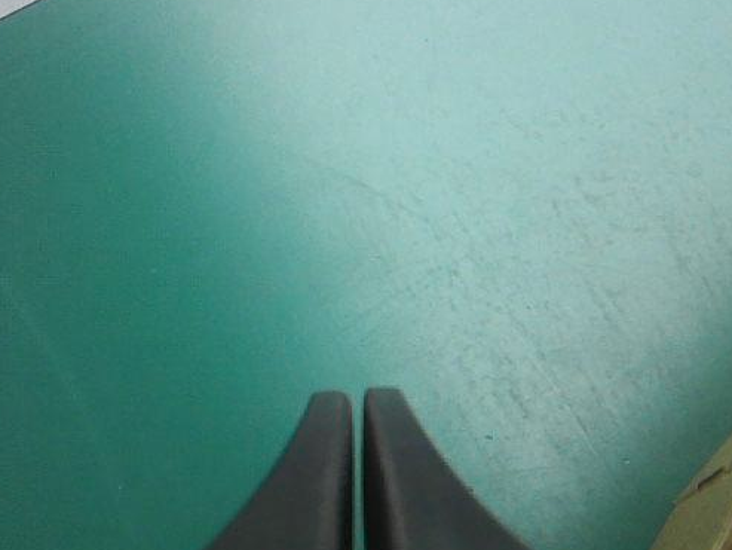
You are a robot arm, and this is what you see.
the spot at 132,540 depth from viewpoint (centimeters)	40.2
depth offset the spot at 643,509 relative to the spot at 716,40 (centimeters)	-7.6
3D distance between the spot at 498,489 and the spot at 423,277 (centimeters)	12.2
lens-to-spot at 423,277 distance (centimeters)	42.8
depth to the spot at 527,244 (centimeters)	42.6
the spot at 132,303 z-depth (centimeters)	44.6
